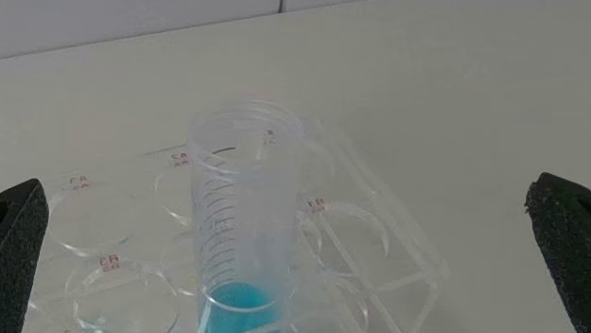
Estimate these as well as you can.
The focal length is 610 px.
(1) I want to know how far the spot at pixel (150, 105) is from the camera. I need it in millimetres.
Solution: 360 millimetres.
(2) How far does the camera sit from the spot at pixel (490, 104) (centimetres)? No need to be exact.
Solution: 42 centimetres.
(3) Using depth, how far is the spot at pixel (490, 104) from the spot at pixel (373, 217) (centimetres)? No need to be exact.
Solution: 14 centimetres.
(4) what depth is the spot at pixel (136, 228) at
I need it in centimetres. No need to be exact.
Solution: 29 centimetres.
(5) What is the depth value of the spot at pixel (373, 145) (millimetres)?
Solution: 372 millimetres.
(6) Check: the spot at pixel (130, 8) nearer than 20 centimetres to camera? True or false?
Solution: False.
